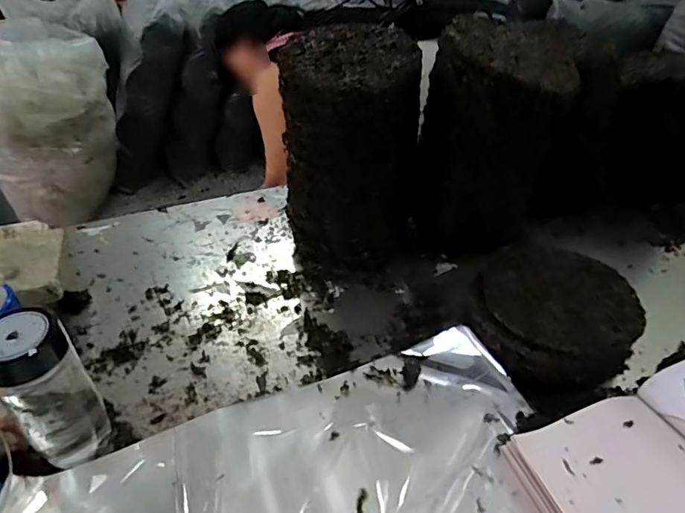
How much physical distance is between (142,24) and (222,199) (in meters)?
1.442

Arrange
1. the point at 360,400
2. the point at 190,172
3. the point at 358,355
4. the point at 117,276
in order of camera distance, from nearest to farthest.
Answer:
the point at 360,400, the point at 358,355, the point at 117,276, the point at 190,172

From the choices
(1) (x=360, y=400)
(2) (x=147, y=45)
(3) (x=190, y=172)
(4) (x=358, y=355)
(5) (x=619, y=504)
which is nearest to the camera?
(5) (x=619, y=504)

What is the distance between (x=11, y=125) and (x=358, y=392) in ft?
5.938

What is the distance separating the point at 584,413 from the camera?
1.804 ft

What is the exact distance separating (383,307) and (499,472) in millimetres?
277

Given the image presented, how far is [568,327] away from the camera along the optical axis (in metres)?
0.602

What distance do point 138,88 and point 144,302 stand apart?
5.396 ft

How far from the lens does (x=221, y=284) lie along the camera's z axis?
775 millimetres

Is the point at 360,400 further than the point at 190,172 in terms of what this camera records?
No

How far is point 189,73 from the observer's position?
7.038 feet

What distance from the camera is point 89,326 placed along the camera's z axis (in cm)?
71.5

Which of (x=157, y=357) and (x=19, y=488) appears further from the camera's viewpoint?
(x=157, y=357)

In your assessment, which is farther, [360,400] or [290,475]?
[360,400]

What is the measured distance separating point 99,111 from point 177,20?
1.586 feet

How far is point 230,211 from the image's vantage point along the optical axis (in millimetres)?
947

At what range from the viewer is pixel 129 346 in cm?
68.1

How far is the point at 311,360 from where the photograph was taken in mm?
654

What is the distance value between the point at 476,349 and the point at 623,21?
1.451 m

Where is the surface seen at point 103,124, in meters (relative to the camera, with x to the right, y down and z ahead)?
(-0.984, -0.543, 2.038)

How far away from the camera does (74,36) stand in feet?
6.302

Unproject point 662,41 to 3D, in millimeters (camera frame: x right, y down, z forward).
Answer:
(992, -669, 1537)

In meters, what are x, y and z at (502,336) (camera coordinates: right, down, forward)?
(0.197, 0.098, 0.608)
